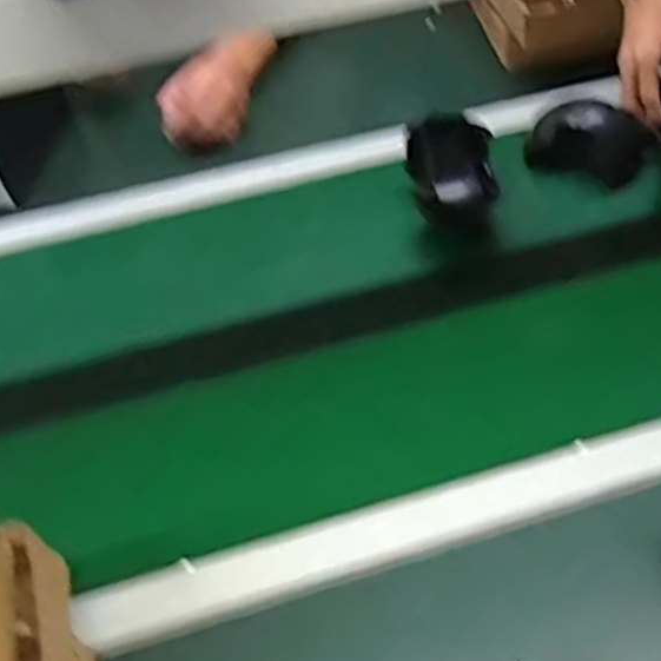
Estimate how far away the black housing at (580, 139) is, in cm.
93.1
